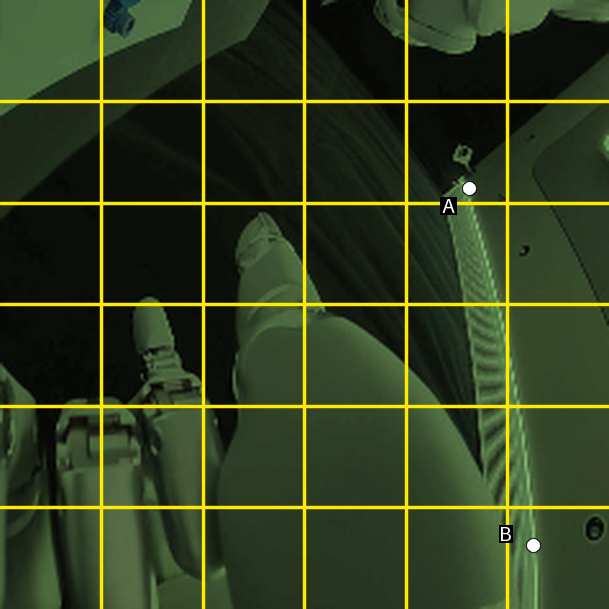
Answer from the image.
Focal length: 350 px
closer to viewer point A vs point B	point B
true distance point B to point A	223 cm
